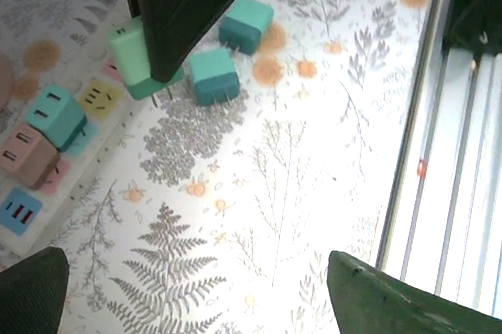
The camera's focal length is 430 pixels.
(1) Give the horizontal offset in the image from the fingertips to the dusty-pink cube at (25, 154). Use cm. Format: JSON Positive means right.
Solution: {"right_cm": -13.5}
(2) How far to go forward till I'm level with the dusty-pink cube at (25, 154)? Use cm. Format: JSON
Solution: {"value_cm": 16.6}
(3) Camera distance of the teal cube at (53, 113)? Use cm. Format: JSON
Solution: {"value_cm": 35.2}
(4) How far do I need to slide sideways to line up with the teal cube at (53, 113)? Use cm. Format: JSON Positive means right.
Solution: {"right_cm": -11.7}
